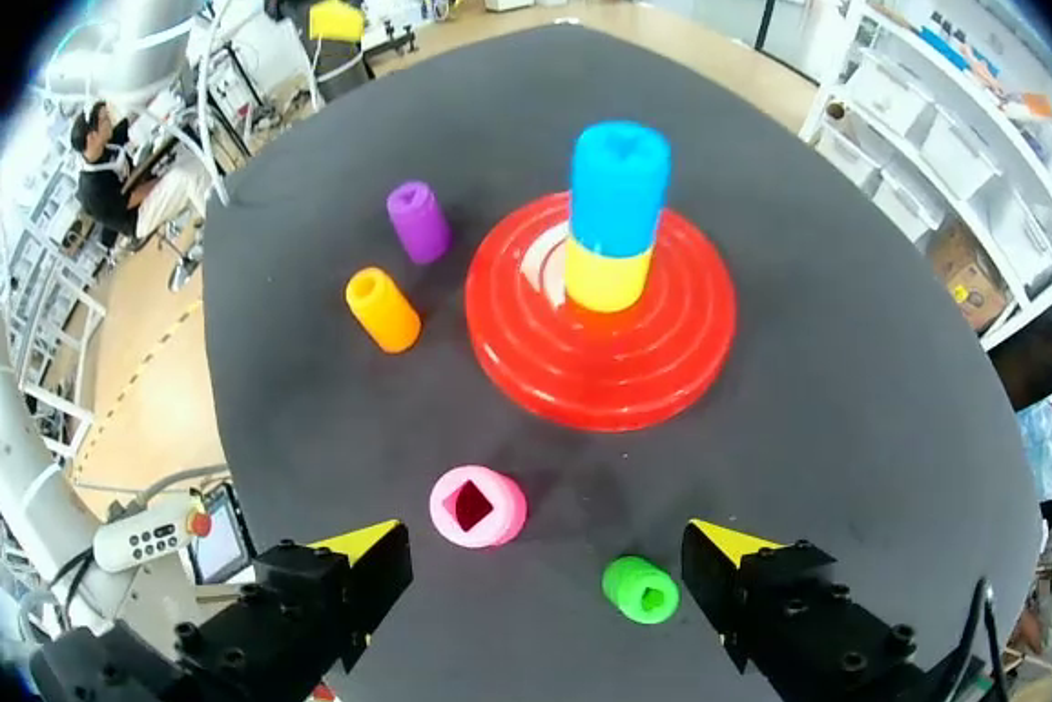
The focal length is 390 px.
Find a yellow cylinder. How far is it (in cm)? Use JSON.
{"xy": [606, 285], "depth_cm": 19.5}
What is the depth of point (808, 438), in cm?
21.2
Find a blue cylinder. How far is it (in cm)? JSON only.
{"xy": [622, 163], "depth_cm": 12.8}
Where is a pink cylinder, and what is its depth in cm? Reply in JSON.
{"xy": [476, 495], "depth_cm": 16.9}
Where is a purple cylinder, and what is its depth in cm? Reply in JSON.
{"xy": [411, 205], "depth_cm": 21.4}
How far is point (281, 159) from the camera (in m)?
0.33
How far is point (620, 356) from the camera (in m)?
0.21
